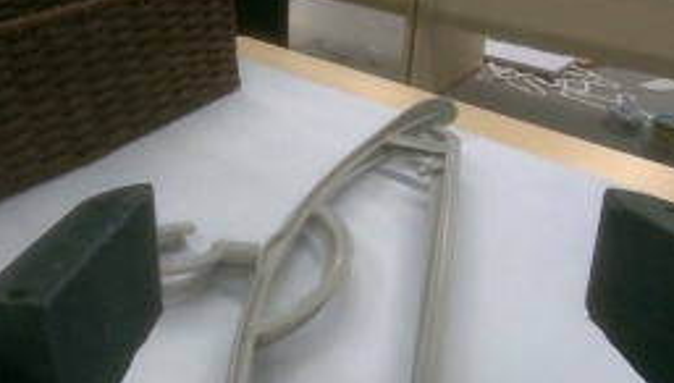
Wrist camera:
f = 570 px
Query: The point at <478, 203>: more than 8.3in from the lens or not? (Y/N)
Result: Y
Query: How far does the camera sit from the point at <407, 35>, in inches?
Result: 74.5in.
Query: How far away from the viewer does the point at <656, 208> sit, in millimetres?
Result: Close to 91mm.
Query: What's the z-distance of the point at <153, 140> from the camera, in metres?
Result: About 0.483m from the camera.
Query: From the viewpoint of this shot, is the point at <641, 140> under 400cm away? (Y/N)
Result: Y
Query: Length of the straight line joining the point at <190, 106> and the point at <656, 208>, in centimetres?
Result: That's roughly 47.8cm.
